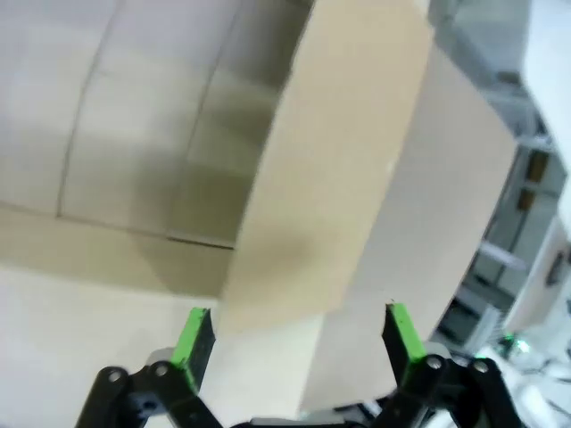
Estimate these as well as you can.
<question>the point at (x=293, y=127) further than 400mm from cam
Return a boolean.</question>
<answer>False</answer>
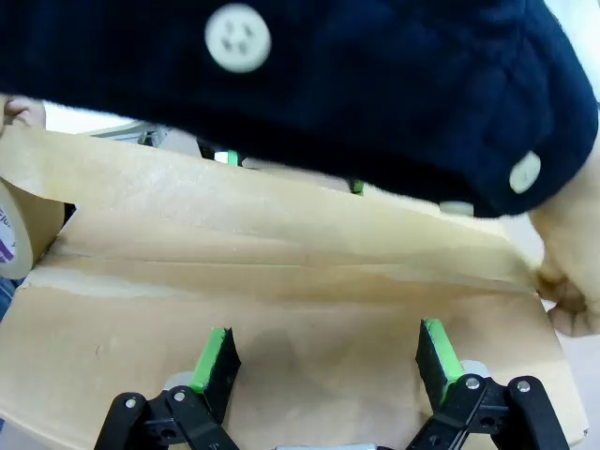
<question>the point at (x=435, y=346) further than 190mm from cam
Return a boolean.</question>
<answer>False</answer>
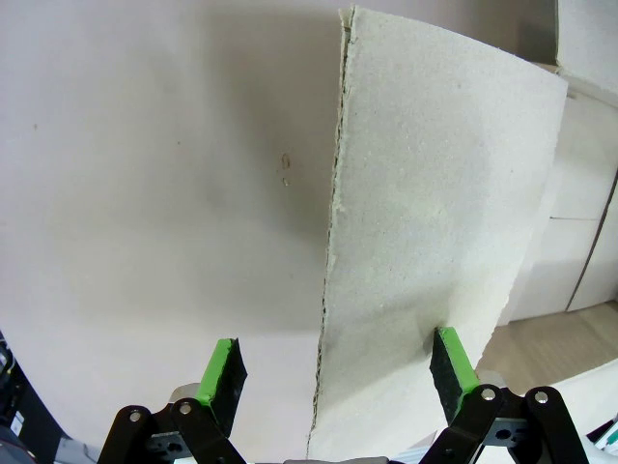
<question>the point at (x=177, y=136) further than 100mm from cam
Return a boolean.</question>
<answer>True</answer>
